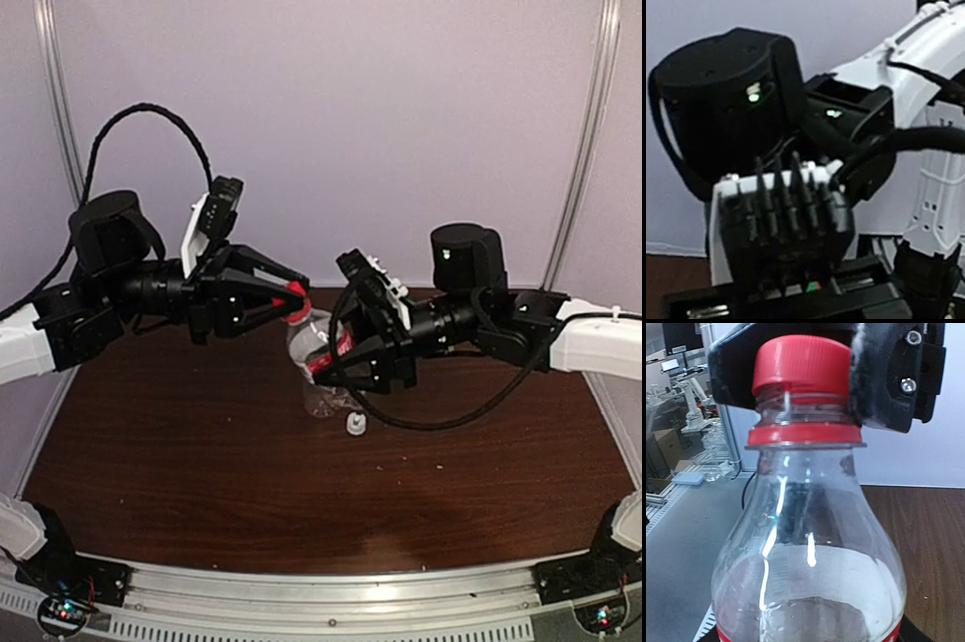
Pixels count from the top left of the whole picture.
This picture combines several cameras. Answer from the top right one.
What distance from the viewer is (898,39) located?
1.238ft

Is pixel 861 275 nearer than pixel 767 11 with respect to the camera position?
Yes

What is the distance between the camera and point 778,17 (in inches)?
26.65

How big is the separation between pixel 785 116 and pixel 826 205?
12.1cm

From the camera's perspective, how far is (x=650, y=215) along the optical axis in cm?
81.5

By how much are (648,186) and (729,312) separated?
664 mm

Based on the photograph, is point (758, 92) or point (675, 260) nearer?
point (758, 92)

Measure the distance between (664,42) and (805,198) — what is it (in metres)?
0.64

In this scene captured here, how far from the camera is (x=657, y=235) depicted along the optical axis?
83.3 cm

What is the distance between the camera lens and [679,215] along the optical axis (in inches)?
32.08

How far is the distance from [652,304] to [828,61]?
0.46 metres

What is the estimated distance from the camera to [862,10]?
2.197ft

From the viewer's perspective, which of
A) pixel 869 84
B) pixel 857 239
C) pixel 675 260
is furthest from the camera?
pixel 857 239

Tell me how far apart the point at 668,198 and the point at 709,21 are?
1.048 ft

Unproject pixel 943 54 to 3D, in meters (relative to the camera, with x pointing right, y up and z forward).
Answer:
(0.116, 0.089, 0.370)

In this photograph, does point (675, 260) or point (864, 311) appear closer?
point (864, 311)

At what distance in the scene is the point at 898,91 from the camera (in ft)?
1.04

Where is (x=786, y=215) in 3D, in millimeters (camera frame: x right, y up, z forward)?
(-5, -14, 120)

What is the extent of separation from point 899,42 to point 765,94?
20.2cm

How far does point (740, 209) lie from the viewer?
0.12 meters

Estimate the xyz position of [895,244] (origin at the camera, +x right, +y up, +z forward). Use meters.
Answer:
(0.165, -0.157, 0.836)

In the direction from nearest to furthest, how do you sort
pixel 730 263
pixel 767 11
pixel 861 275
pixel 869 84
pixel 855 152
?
pixel 730 263, pixel 861 275, pixel 855 152, pixel 869 84, pixel 767 11

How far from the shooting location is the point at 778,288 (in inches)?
6.67
